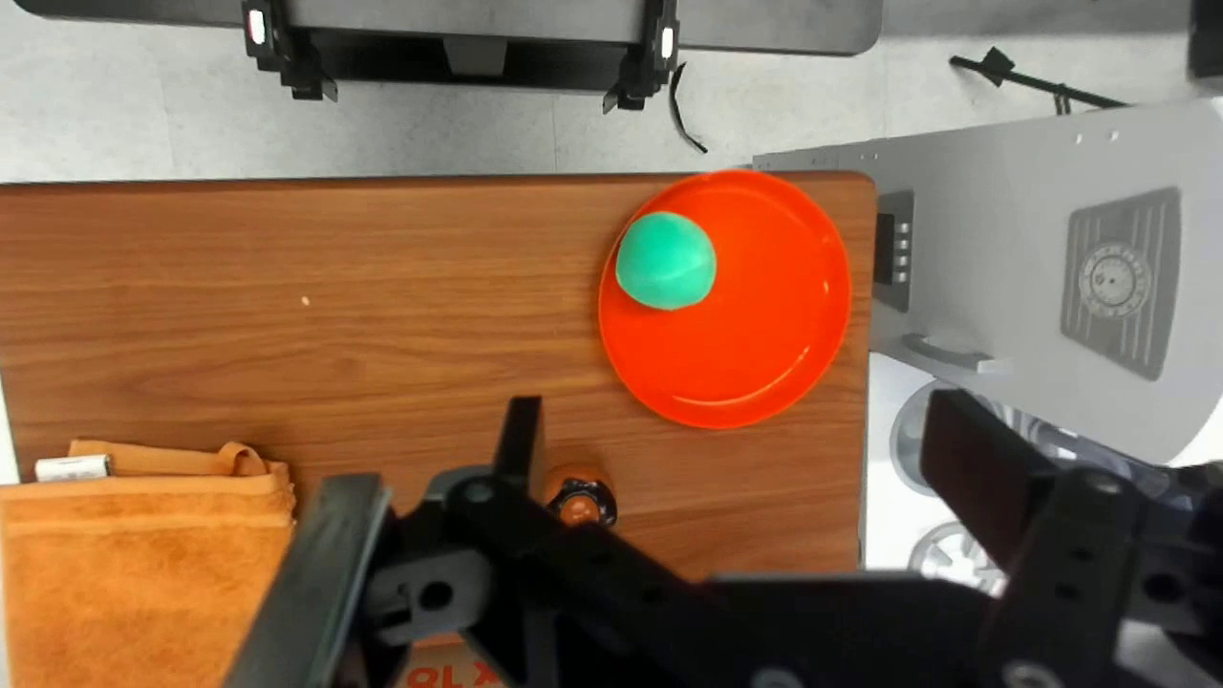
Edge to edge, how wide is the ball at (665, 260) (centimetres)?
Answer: 6.5 cm.
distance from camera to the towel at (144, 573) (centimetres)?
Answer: 46.3 cm.
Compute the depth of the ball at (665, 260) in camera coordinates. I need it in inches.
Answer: 17.5 in.
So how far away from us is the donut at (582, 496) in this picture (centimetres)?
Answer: 51.0 cm.
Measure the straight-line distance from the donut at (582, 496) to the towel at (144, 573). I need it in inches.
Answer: 11.5 in.
